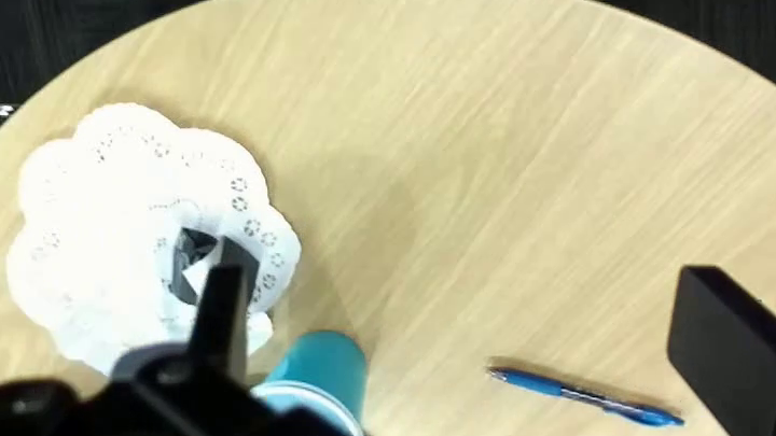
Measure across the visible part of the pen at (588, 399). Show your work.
Real size ≈ 14.2 cm
Opposite edges: (487, 371), (681, 425)
Apparent size = √((681 − 487)² + (425 − 371)²) = 201 px
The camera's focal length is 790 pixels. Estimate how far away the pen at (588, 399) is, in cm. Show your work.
Depth = focal length × real size ÷ apparent size = 790 × 14.2 ÷ 201 = 55.8 cm
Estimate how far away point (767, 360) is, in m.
0.127
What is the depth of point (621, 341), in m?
0.570
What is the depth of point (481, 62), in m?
0.534
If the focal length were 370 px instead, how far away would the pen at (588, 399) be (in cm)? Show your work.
Depth = focal length × real size ÷ apparent size = 370 × 14.2 ÷ 201 = 26.1 cm
